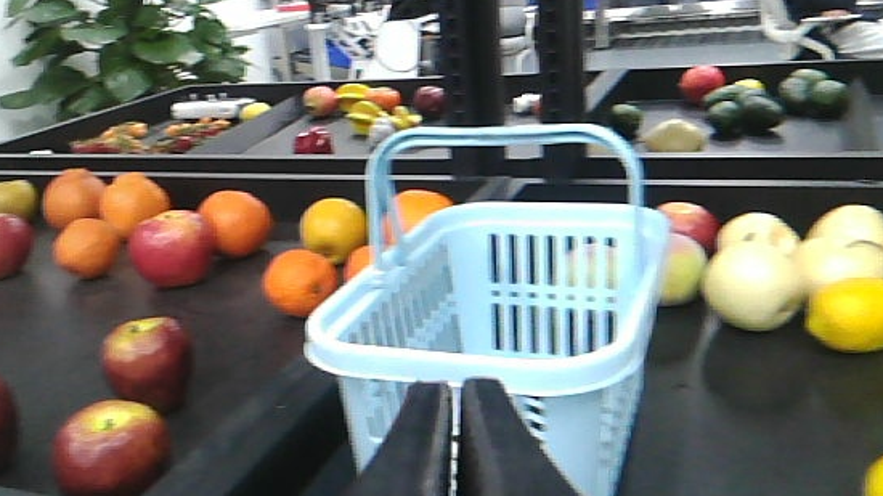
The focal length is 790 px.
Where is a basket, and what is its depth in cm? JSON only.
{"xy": [485, 297], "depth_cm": 69.0}
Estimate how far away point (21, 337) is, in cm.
88.2
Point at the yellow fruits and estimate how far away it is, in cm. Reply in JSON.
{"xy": [854, 312], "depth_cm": 66.4}
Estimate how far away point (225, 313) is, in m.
0.892
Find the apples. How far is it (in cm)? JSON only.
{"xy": [145, 358], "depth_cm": 66.1}
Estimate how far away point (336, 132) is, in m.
1.776
